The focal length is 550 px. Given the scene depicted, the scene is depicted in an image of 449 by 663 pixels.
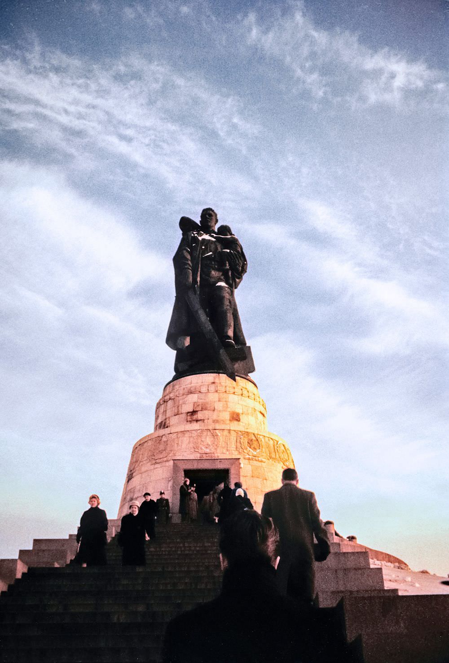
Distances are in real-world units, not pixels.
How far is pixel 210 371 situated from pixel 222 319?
1.96 meters

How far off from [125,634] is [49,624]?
3.48 ft

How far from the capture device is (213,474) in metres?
17.0

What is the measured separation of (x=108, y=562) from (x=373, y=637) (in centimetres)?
755

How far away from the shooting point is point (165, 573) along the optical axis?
29.0 feet

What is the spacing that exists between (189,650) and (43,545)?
926 cm

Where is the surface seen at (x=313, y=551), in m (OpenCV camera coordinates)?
(0.87, 2.16, 5.38)

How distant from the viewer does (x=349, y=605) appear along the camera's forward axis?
451 centimetres

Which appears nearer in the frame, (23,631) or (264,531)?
(264,531)

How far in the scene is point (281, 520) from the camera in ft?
17.7

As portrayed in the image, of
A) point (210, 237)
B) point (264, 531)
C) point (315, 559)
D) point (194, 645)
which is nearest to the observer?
point (194, 645)

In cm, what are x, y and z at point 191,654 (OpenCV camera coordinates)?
(-13, 129, 220)

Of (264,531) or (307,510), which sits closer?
(264,531)

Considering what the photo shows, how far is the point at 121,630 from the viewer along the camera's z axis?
6180mm

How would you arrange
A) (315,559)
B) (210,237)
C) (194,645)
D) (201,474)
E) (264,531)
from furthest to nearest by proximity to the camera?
(210,237) → (201,474) → (315,559) → (264,531) → (194,645)

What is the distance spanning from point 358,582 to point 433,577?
480cm

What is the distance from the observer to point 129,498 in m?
17.6

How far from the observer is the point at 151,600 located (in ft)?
24.3

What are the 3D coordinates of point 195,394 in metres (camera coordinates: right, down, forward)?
(-0.97, 2.15, 18.64)

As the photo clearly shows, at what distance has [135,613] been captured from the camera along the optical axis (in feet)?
21.9

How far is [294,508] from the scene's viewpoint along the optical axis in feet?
17.9

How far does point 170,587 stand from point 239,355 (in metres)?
12.1

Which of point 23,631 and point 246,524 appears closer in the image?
point 246,524
